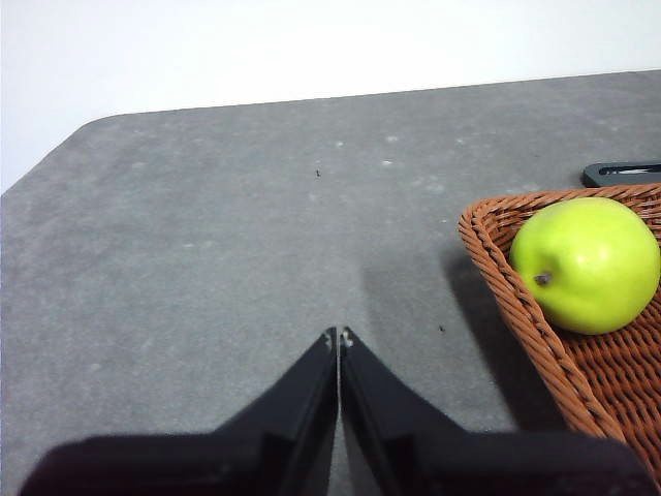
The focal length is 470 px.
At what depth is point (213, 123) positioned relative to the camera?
67.3 cm

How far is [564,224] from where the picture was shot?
241mm

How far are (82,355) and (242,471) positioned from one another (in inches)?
11.48

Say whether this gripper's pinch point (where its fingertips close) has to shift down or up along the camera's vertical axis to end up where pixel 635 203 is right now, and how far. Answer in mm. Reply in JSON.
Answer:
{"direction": "up", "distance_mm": 56}

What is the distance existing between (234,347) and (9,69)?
0.617 m

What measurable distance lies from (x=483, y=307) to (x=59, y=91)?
67.2cm

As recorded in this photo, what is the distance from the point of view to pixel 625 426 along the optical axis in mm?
218

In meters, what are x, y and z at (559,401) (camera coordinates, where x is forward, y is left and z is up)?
(0.179, -0.084, -0.058)

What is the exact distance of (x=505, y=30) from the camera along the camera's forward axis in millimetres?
689

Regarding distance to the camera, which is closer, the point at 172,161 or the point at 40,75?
the point at 172,161

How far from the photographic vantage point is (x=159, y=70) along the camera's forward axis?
674mm

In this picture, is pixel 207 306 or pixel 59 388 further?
pixel 207 306

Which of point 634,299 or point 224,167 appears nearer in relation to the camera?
point 634,299

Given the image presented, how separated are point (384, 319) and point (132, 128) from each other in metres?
0.538

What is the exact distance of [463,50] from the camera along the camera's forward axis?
69.9 cm

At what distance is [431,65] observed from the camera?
707mm

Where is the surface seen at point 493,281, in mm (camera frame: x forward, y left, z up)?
(236, -78, -16)

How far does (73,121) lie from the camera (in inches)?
27.65

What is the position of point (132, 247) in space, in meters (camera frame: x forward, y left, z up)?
(0.401, 0.175, 0.001)

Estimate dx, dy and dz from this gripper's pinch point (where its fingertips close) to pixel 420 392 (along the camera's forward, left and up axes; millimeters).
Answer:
(126, -46, -52)

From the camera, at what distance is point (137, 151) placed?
0.595 m

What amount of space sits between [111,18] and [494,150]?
1.738 ft

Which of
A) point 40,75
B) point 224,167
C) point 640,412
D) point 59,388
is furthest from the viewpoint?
point 40,75

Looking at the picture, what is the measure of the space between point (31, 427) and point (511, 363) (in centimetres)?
26.9

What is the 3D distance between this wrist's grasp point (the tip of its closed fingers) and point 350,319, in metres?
0.179

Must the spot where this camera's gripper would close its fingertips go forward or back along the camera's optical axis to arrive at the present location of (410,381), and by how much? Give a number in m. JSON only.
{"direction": "forward", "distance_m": 0.133}

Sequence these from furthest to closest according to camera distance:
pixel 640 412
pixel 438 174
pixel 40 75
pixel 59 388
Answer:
pixel 40 75 > pixel 438 174 > pixel 59 388 > pixel 640 412
